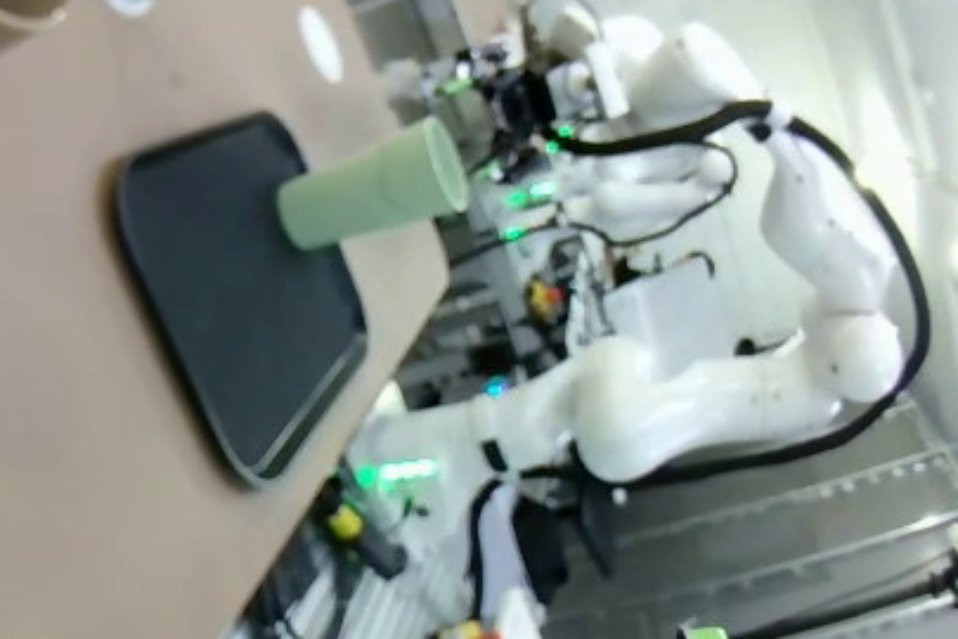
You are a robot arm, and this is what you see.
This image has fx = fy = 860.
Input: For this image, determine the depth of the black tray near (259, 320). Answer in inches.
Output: approximately 27.7 in
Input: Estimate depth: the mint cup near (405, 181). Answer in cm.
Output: approximately 73.8 cm
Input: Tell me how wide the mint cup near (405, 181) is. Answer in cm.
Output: approximately 7.1 cm
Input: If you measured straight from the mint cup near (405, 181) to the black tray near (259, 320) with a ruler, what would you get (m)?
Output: approximately 0.177 m
